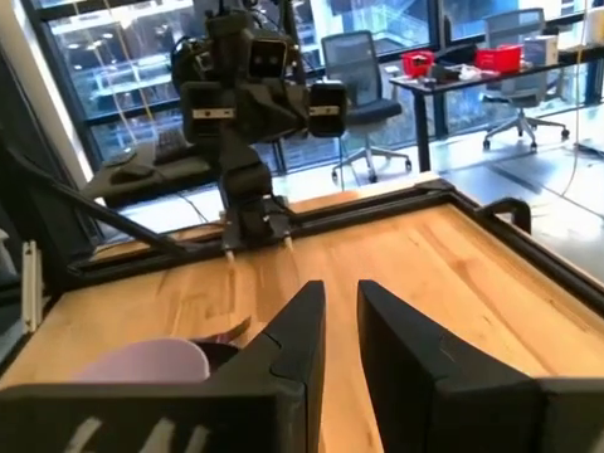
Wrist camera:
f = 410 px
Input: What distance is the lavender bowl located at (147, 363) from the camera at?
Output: approximately 1.3 feet
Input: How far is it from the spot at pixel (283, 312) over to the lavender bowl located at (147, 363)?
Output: approximately 1.2 feet
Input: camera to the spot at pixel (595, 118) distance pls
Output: approximately 11.4 feet
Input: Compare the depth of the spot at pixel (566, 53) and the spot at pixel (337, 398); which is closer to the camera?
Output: the spot at pixel (337, 398)
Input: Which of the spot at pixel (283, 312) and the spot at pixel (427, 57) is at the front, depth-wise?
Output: the spot at pixel (283, 312)
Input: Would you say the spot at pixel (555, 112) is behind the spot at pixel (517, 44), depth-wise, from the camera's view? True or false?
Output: true
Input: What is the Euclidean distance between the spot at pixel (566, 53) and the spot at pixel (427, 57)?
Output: approximately 2.6 feet
